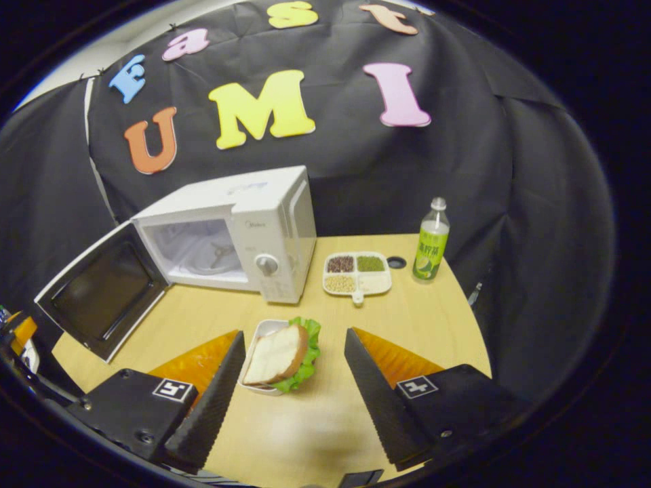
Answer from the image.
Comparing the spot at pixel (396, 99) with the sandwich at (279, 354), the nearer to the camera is the sandwich at (279, 354).
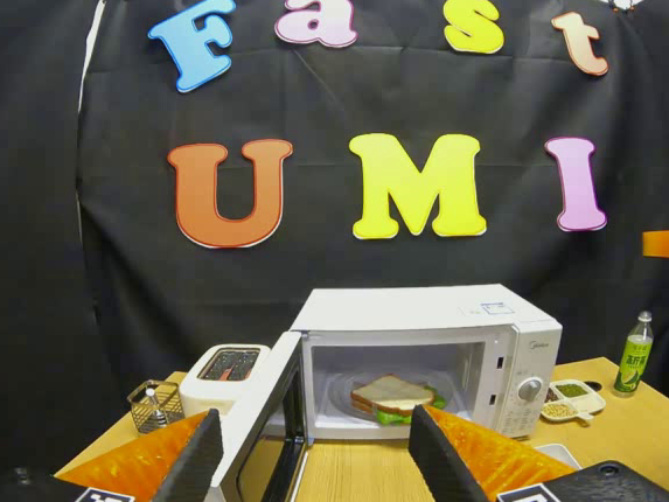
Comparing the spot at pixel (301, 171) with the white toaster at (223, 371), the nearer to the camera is the white toaster at (223, 371).
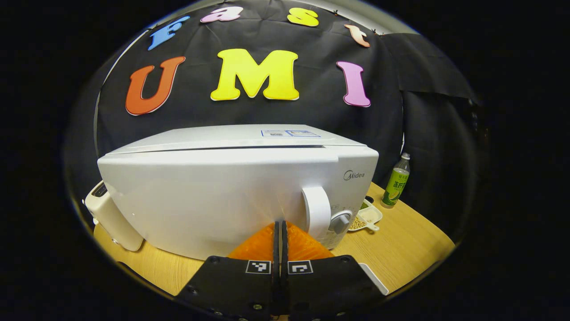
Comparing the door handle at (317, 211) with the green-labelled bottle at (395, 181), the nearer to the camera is the door handle.
